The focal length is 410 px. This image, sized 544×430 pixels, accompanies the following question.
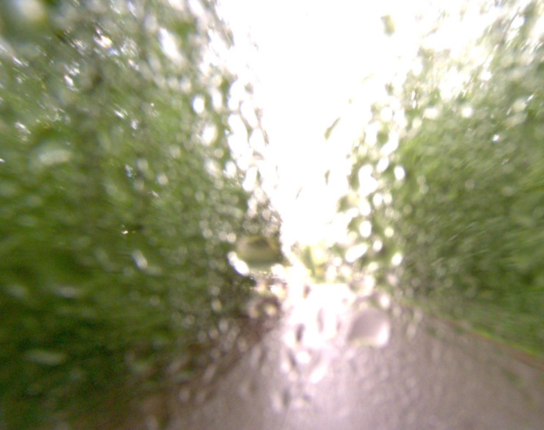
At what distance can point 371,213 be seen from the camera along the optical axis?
37039mm

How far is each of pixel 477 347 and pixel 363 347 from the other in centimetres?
239

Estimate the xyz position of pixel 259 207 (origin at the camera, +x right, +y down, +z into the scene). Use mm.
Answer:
(-297, -193, 11782)

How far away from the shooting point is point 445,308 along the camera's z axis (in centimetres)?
1460

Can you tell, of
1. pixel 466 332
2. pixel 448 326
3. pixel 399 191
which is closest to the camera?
pixel 466 332

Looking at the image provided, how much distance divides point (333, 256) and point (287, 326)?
5630cm

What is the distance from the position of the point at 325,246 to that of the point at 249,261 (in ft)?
176

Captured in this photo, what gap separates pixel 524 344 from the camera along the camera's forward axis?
7.81 m

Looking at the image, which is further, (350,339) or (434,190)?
(434,190)

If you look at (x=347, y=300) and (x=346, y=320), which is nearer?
(x=346, y=320)

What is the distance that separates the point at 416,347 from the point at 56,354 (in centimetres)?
637

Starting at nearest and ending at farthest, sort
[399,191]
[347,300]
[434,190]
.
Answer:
[399,191] → [434,190] → [347,300]

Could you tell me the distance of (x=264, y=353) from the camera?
321 inches

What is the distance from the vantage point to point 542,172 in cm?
743

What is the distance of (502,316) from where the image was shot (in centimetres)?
901

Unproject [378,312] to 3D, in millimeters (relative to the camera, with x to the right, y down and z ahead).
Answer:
(3890, 3515, 14106)

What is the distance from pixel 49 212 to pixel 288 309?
29.7 ft

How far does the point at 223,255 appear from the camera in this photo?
9.02 m

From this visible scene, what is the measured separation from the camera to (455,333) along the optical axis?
31.3ft

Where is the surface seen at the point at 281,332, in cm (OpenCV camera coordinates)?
(26, 311, 1057)

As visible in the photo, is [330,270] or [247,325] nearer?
[247,325]

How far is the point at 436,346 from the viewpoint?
7.66 meters

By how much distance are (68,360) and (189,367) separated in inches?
78.9
